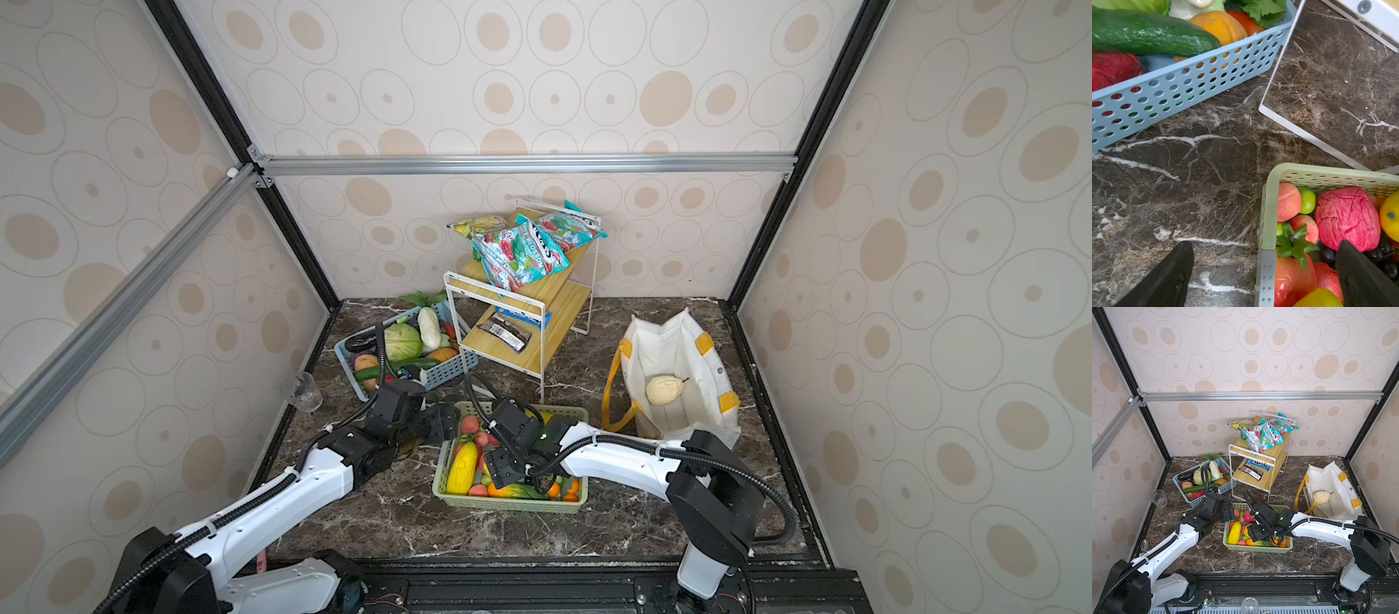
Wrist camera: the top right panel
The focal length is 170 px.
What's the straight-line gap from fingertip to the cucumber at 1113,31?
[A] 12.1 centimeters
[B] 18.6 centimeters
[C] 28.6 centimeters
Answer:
B
